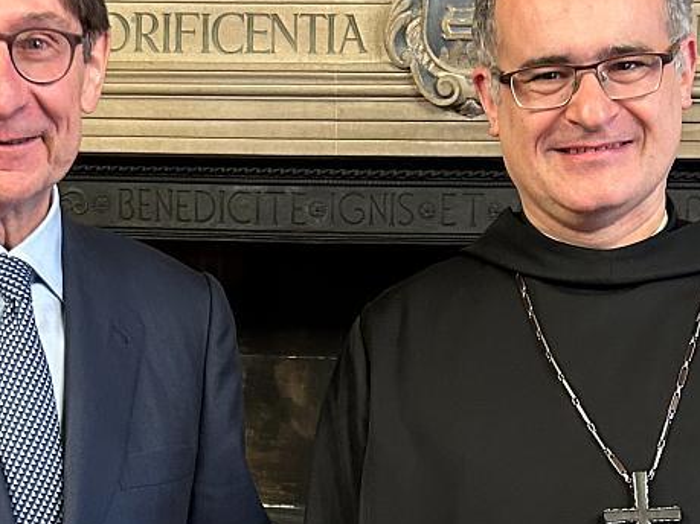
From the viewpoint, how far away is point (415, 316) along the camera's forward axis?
5.51 feet

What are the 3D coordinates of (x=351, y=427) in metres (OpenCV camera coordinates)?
(0.00, 0.21, 1.70)

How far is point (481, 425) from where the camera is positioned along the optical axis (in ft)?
5.20

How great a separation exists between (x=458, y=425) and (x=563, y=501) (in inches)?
6.0

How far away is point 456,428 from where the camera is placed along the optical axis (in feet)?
5.23

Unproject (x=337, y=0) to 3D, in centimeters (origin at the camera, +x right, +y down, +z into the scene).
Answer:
(-2, -50, 265)

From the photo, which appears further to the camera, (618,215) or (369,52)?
(369,52)

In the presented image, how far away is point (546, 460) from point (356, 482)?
268mm

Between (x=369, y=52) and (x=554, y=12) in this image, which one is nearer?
(x=554, y=12)

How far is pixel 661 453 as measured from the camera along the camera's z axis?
5.06ft

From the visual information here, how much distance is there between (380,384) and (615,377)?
28 cm

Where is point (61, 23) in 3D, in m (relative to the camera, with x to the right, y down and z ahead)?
(-0.31, -0.25, 1.45)

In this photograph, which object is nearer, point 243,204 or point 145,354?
point 145,354

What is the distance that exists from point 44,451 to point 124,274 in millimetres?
246

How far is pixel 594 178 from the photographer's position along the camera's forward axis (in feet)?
4.92

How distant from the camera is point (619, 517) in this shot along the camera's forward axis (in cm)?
150

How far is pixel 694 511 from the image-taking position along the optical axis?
1514 millimetres

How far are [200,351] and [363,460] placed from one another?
9.6 inches

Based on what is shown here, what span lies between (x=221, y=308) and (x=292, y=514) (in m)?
1.80

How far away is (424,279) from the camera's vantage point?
67.8 inches

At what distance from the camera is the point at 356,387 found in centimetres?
170
